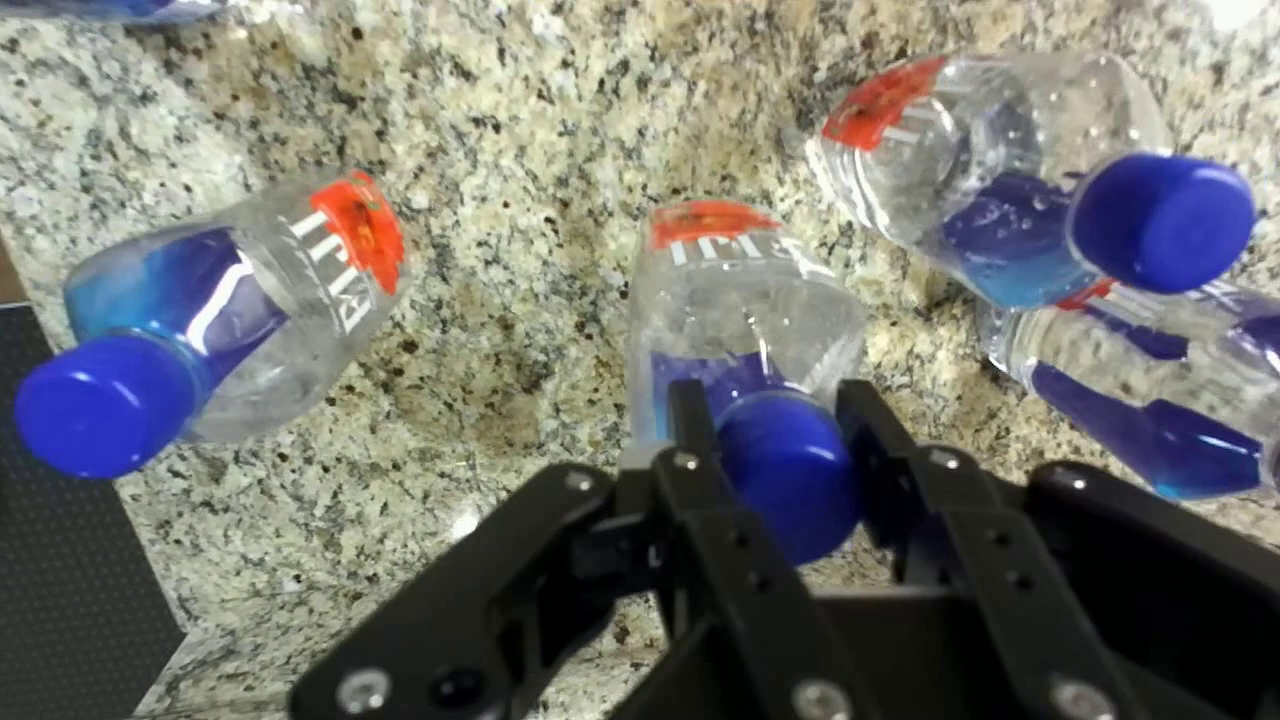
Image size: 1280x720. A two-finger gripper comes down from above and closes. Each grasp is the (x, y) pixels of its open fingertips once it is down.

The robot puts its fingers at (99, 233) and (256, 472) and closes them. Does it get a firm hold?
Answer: Yes

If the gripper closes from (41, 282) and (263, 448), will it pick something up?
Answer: Yes

